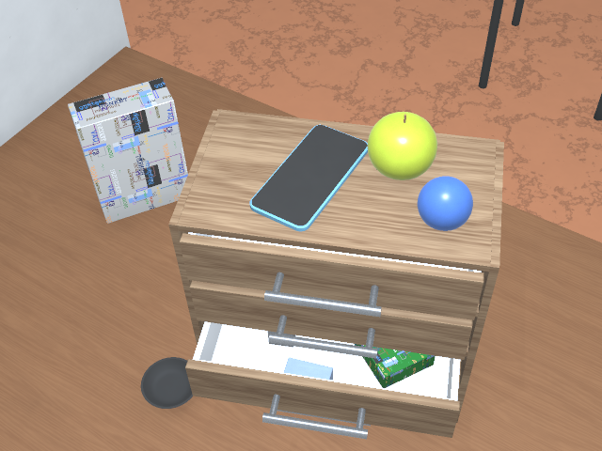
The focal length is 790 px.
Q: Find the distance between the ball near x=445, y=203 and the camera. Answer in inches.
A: 31.1 inches.
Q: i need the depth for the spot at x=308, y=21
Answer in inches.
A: 114.0 inches.
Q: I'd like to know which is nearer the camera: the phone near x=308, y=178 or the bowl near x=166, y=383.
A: The phone.
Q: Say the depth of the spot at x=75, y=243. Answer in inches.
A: 50.2 inches.
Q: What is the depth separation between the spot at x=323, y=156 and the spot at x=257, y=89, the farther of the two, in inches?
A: 69.2 inches.
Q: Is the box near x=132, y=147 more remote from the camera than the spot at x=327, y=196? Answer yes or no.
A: Yes.
